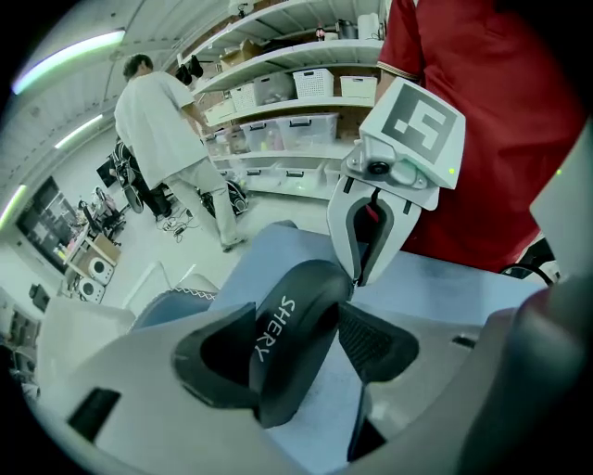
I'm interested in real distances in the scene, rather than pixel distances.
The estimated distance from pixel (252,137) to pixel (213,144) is 628 millimetres.
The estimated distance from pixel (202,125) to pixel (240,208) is 1223 millimetres.
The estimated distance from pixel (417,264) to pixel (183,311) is 333 millimetres.
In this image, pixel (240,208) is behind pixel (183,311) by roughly 1372 millimetres.
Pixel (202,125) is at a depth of 1281 millimetres.
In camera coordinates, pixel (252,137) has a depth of 1155 millimetres.
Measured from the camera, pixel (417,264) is 163 millimetres away.
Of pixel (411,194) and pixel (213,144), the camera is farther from pixel (213,144).
